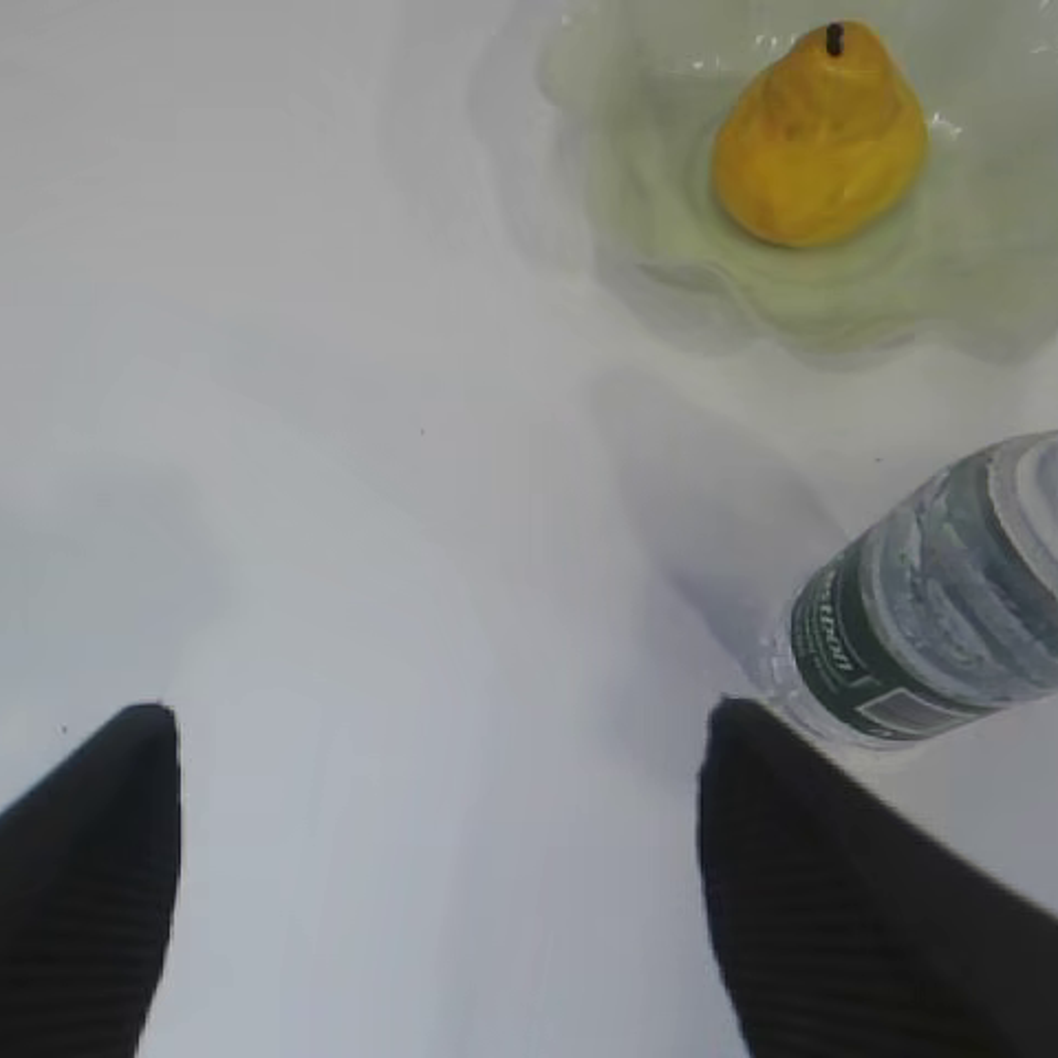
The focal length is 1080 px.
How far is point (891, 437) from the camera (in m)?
0.398
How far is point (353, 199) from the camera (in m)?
0.435
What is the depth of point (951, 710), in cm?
28.6
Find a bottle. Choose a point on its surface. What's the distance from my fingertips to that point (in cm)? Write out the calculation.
Where the fingertips would meet: pixel (443, 780), depth ≈ 12.0 cm
Bottle: pixel (977, 600), depth ≈ 24.9 cm
Ahead = object depth − fingertip depth = 24.9 − 12.0 = 12.9 cm
Right of the fingertips ≈ 12.4 cm
Down from the fingertips ≈ -0.8 cm
Straight-line distance = √(ahead² + right² + down²) = √(12.9² + 12.4² + (-0.8)²) = 17.9 cm
